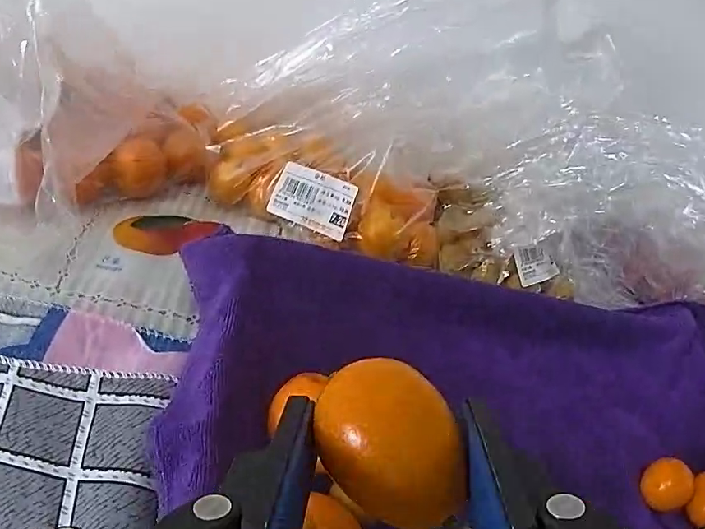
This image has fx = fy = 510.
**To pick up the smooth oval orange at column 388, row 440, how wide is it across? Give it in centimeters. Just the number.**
4

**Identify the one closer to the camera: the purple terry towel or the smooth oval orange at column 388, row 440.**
smooth oval orange

